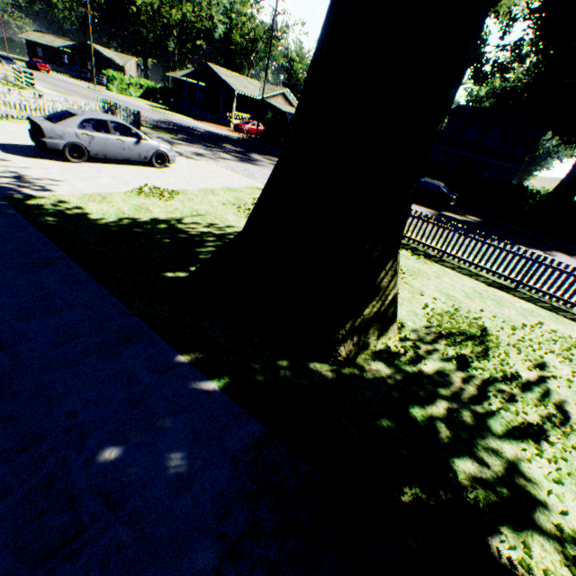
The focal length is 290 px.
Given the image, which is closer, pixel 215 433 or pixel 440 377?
pixel 215 433

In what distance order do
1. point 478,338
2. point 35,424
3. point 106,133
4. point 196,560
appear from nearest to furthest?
1. point 196,560
2. point 35,424
3. point 478,338
4. point 106,133

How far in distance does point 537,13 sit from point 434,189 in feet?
84.4

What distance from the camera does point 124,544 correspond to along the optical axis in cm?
229

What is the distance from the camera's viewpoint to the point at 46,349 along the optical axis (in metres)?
3.62

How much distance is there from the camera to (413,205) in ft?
65.1

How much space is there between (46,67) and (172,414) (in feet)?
232

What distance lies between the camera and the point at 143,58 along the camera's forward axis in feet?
255

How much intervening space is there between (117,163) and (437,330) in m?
13.0

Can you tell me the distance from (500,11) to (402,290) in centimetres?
2423

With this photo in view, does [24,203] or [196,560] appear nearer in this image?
[196,560]

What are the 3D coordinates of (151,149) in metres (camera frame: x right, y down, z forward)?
(-5.60, -5.68, 11.84)

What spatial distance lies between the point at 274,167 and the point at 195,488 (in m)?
3.88

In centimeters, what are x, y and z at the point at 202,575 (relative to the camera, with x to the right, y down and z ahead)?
(-66, 223, 224)

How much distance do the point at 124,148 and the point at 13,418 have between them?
1122 cm

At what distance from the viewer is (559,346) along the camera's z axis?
6.79 m

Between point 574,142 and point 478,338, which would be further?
point 574,142

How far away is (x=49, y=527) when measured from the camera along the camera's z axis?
2.27 m

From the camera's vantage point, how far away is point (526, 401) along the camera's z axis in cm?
484

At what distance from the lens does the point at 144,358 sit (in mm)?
3844

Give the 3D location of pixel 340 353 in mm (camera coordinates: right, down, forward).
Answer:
(828, 1026, 4527)

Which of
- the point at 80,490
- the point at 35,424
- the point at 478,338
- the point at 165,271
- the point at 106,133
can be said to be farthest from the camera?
the point at 106,133

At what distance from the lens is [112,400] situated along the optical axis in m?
3.26
